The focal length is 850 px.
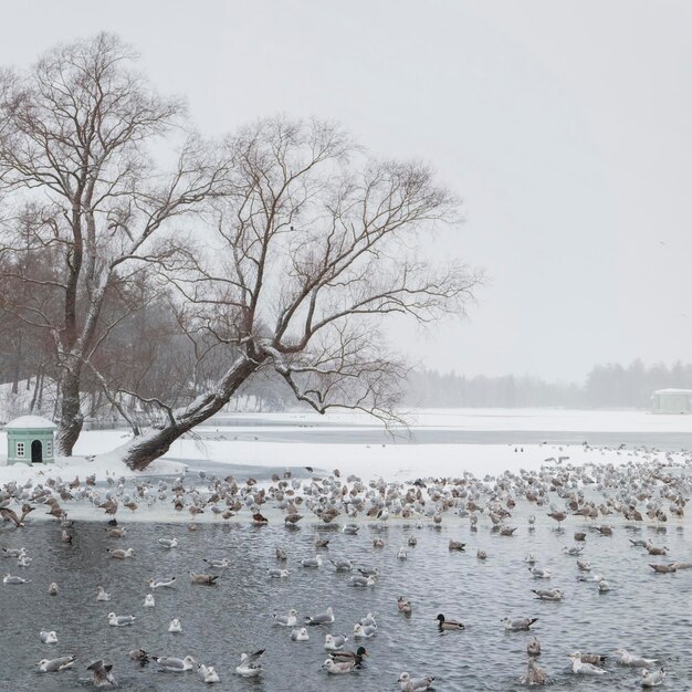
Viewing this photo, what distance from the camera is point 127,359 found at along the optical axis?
59.1 meters

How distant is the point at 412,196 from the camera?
35562mm

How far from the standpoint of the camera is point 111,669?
11.5 meters

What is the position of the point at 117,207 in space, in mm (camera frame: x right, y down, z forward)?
(-10254, -6232, 38250)

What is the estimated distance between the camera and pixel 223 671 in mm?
11812

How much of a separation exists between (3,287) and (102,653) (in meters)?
34.1

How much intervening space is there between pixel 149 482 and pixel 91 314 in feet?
31.4

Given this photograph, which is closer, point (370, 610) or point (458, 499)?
point (370, 610)

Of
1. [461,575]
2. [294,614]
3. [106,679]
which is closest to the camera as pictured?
[106,679]

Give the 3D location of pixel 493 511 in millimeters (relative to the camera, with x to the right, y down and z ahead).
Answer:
(4438, 4970, 25609)

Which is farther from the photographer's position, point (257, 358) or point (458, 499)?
point (257, 358)

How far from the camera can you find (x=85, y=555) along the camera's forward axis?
780 inches

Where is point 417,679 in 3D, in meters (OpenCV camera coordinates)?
(0.93, 4.37, 11.16)

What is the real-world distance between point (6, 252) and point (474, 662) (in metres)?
34.5

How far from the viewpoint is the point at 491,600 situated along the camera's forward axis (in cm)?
1588

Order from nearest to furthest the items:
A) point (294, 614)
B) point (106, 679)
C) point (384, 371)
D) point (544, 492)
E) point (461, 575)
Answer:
1. point (106, 679)
2. point (294, 614)
3. point (461, 575)
4. point (544, 492)
5. point (384, 371)

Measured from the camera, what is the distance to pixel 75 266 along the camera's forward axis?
38.5m

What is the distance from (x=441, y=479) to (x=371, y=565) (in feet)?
50.0

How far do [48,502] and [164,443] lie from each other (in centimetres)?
1004

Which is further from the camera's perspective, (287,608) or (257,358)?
(257,358)

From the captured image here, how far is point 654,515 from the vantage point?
85.6 ft

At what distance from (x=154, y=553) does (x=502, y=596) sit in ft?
27.6

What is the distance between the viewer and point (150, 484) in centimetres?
3192
